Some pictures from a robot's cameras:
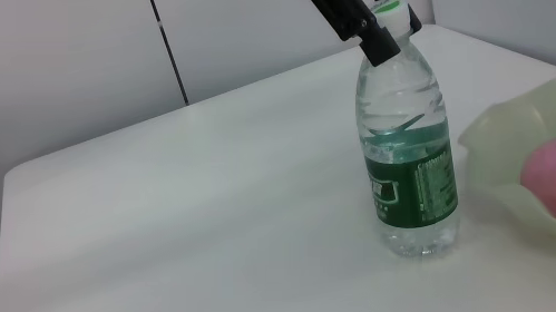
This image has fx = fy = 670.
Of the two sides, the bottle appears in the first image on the right.
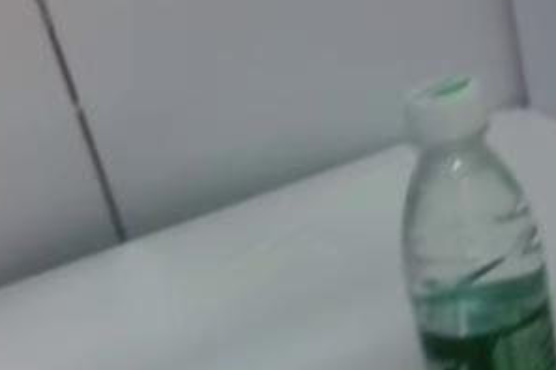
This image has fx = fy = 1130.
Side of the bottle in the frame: right.
